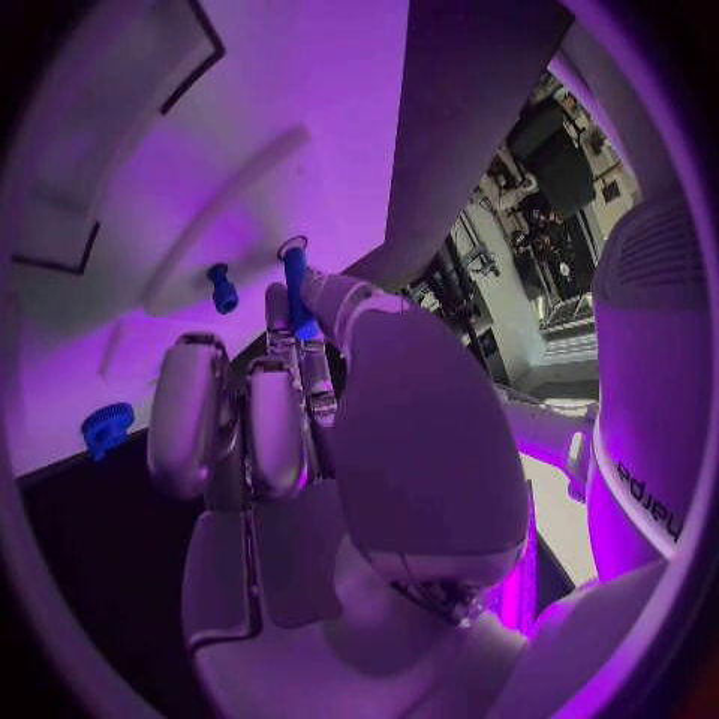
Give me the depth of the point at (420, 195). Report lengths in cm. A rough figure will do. 17cm
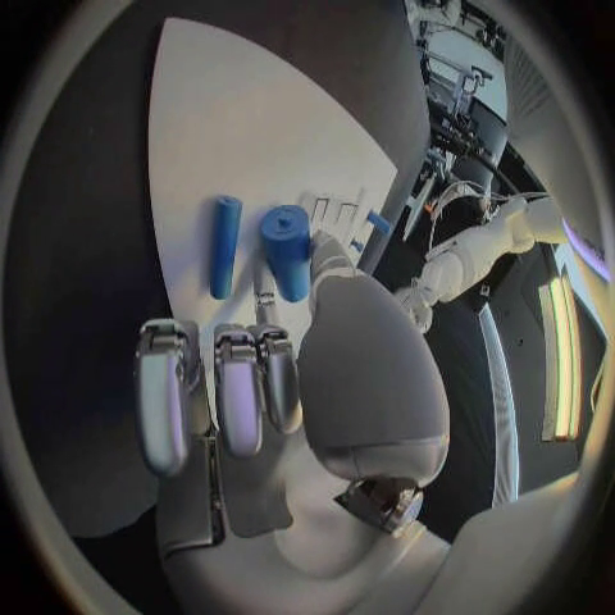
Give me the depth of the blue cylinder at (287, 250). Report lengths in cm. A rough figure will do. 12cm
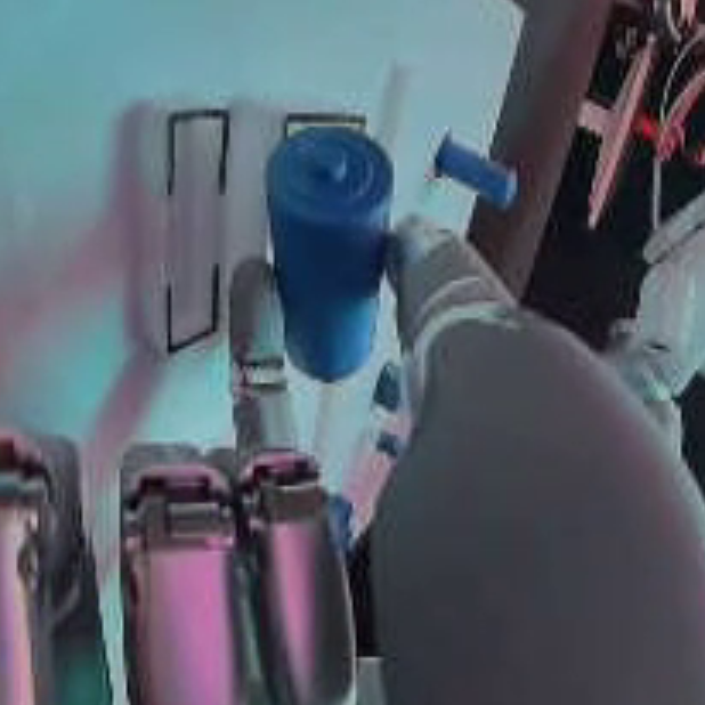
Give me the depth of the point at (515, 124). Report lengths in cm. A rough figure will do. 35cm
